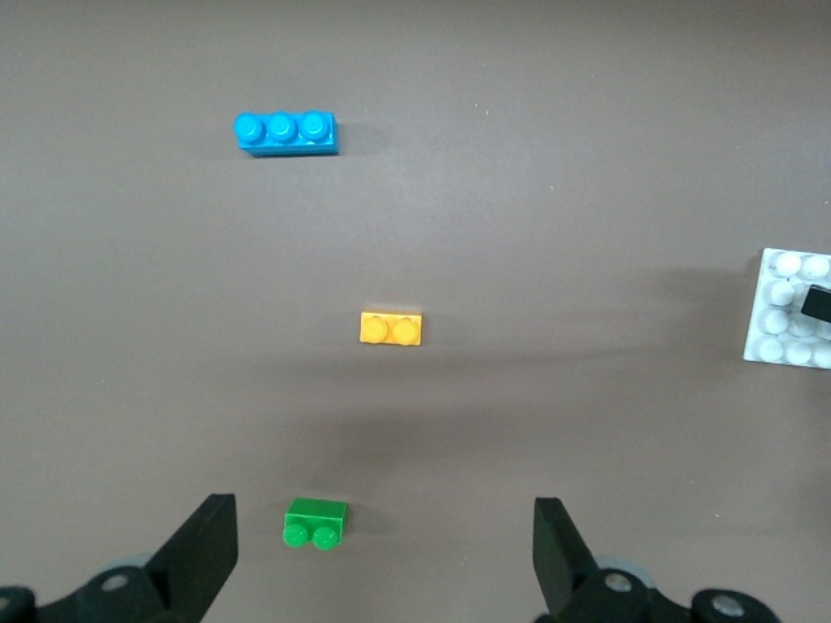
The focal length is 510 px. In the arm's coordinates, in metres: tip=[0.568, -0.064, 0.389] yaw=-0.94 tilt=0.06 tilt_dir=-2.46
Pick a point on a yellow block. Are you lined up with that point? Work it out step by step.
Yellow block: at (399, 330)
Where the gripper would land: (408, 325)
Gap right in the picture ≈ -0.010 m
Gap up in the picture ≈ -0.004 m
Picture right, in the arm's axes = (cos(yaw), sin(yaw)) = (cos(-0.94), sin(-0.94)) = (0.590, -0.808)
Picture up, in the arm's axes = (-sin(yaw), cos(yaw)) = (0.808, 0.590)
Move = gap right × picture right + gap up × picture up = -0.010 × (0.590, -0.808) + (-0.004) × (0.808, 0.590) = (-0.009, 0.006) m
New position = tip + move = (0.568, -0.064) + (-0.009, 0.006) = (0.559, -0.058) m
Length of the move = √((-0.009)² + 0.006²) = 0.011 m
Lined up (within 0.02 m)? 0.011 < 0.02, so yes
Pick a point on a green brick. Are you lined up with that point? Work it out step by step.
Green brick: at (313, 519)
Where the gripper would land: (408, 325)
Gap right in the picture ≈ -0.111 m
Gap up in the picture ≈ -0.213 m
Picture right, in the arm's axes = (cos(yaw), sin(yaw)) = (cos(-0.94), sin(-0.94)) = (0.590, -0.808)
Picture up, in the arm's axes = (-sin(yaw), cos(yaw)) = (0.808, 0.590)
Move = gap right × picture right + gap up × picture up = -0.111 × (0.590, -0.808) + (-0.213) × (0.808, 0.590) = (-0.238, -0.036) m
New position = tip + move = (0.568, -0.064) + (-0.238, -0.036) = (0.330, -0.100) m
Length of the move = √((-0.238)² + (-0.036)²) = 0.241 m
Lined up (within 0.02 m)? 0.241 ≥ 0.02, so no
